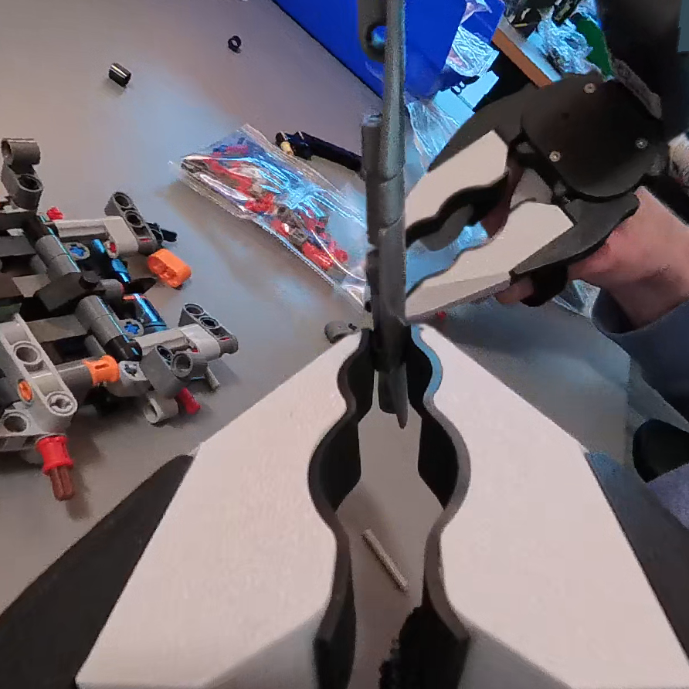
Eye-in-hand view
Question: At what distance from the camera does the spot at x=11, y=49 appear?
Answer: 30.0 centimetres from the camera.

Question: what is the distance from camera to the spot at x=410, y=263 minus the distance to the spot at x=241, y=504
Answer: 30.4 centimetres behind.

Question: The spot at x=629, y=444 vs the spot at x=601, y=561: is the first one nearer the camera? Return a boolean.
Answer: False

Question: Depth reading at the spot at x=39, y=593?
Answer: Roughly 7.4 centimetres.

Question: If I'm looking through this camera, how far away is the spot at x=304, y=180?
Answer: The depth is 34.9 centimetres.

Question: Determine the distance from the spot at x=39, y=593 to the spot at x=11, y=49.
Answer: The distance is about 29.6 centimetres.

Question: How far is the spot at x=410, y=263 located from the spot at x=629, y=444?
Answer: My estimate is 18.8 centimetres.

